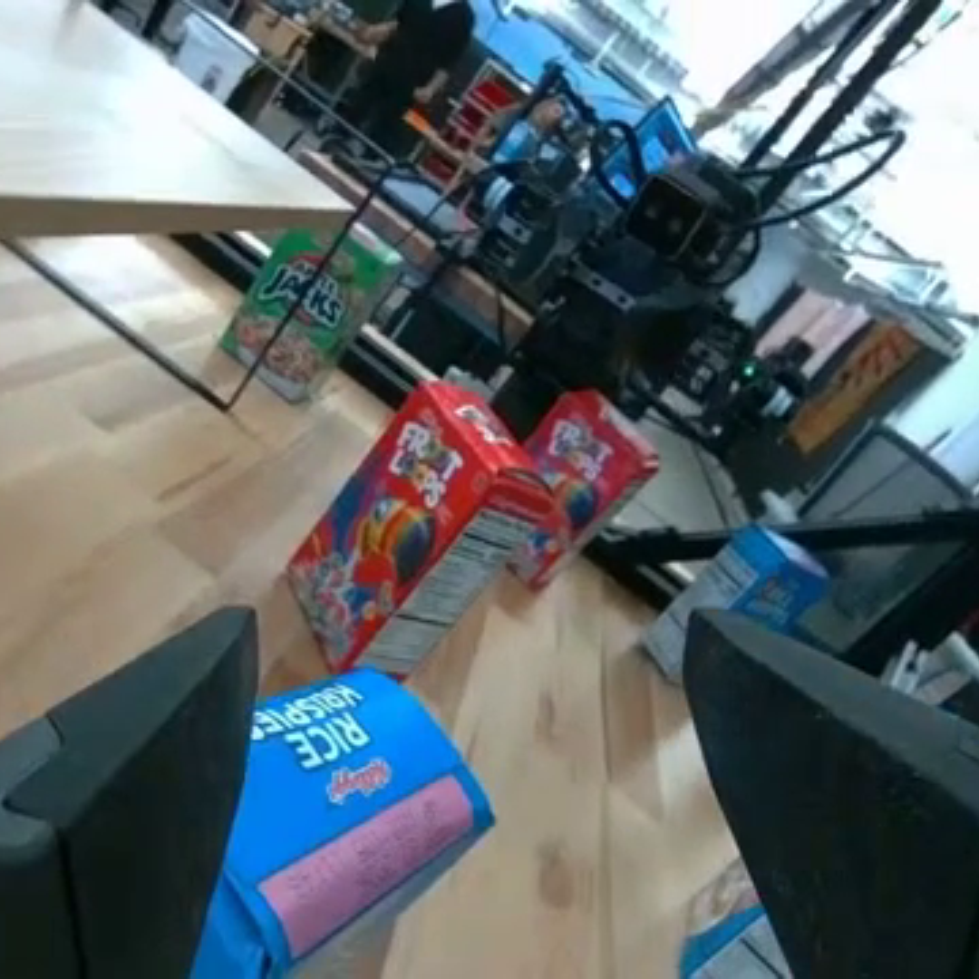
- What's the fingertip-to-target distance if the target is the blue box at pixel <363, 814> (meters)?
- approx 0.049 meters
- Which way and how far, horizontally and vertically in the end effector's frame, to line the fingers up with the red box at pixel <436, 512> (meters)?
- right by 0.003 meters, then down by 0.078 meters
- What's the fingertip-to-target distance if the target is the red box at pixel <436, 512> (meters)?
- approx 0.264 meters
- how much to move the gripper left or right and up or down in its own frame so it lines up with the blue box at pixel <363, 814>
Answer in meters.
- left by 0.017 meters, then down by 0.042 meters
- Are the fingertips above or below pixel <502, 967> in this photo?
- above
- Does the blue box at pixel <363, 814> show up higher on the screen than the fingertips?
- no
